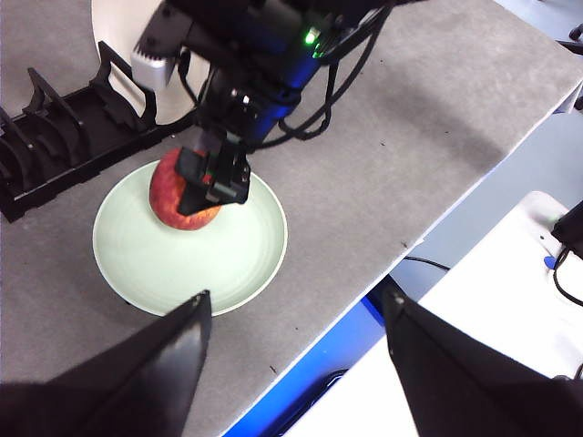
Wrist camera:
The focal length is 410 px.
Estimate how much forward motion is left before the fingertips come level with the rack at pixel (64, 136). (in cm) 36.1 cm
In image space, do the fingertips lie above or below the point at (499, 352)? above
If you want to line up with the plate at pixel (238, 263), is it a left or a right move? left
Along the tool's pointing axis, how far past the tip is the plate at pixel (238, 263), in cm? 29.0 cm
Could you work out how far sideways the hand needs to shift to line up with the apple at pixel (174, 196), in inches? 4.8 in left
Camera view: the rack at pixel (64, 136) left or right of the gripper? left
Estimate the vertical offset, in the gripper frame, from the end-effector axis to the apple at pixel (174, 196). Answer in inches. 2.0 in down
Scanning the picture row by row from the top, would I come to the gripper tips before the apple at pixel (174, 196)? no
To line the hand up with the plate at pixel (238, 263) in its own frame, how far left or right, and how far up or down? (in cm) 6.5 cm left / 13.1 cm down
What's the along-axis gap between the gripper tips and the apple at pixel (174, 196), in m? 0.276 m
